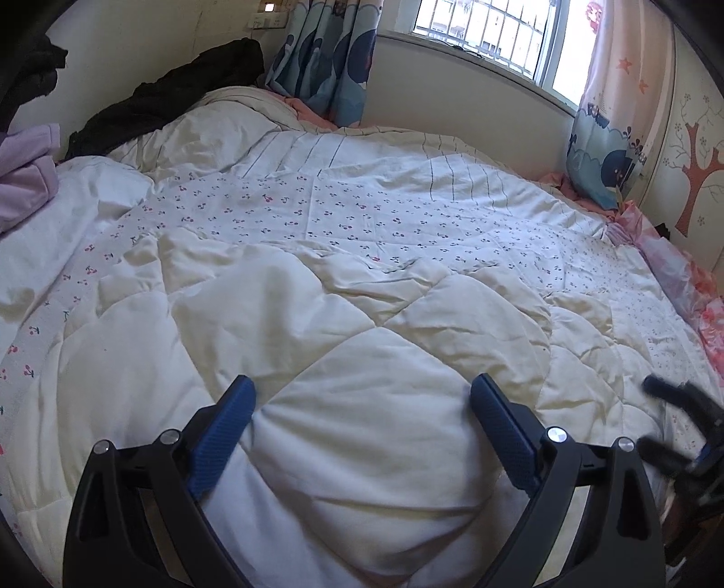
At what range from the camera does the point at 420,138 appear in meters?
0.747

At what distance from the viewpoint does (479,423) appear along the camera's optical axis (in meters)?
0.100

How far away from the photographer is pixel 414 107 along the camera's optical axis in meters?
0.785

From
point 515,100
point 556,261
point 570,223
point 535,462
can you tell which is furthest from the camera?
point 515,100

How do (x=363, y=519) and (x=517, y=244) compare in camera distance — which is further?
(x=517, y=244)

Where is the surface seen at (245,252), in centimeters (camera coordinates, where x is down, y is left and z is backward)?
(-3.6, 8.3, -18.2)

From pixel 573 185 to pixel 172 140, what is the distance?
54.65 inches

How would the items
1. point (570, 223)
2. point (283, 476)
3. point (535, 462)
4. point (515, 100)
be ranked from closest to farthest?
1. point (535, 462)
2. point (283, 476)
3. point (570, 223)
4. point (515, 100)

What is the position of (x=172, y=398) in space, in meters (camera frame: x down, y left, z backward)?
(0.040, 0.081, -0.093)

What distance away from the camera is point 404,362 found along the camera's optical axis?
122mm

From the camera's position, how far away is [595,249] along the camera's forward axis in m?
0.572

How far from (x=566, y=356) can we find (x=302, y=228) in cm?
33.2

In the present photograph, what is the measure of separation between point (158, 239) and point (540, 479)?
0.272 metres

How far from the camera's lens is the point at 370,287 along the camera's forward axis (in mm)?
162

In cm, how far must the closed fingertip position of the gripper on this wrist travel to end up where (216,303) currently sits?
8.4

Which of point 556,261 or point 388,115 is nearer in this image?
point 556,261

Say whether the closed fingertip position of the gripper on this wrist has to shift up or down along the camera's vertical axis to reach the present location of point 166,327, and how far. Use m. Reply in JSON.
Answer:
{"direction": "up", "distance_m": 0.023}

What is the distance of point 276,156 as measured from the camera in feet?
1.703

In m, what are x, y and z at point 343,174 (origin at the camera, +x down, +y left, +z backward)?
(-0.256, 0.039, -0.513)

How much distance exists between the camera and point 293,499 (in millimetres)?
76

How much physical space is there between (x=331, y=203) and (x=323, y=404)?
0.387 meters

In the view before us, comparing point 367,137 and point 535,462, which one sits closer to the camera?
point 535,462

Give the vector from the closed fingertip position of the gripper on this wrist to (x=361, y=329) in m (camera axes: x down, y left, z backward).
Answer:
(-0.022, 0.000, -0.006)

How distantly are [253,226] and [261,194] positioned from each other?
0.350ft

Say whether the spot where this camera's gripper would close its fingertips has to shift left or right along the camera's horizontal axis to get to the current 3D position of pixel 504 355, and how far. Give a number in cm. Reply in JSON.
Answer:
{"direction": "right", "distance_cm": 7.3}

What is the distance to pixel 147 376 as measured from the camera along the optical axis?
95mm

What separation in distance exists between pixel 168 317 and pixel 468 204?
0.579 m
